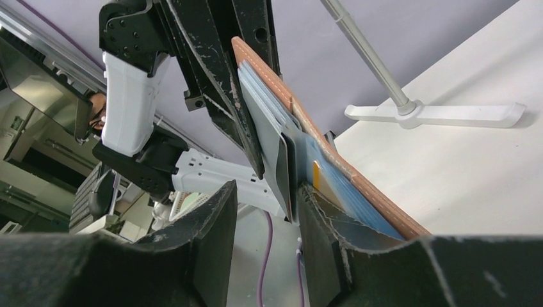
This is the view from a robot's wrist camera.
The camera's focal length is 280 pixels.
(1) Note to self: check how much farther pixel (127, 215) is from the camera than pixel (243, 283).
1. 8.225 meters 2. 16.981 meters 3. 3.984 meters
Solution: 3.
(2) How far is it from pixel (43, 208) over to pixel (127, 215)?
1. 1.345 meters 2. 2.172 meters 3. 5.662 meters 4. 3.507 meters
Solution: 1.
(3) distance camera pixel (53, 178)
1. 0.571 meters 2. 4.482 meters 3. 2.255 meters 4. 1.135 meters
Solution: 2.
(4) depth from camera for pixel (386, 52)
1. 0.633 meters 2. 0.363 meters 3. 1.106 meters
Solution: 1.
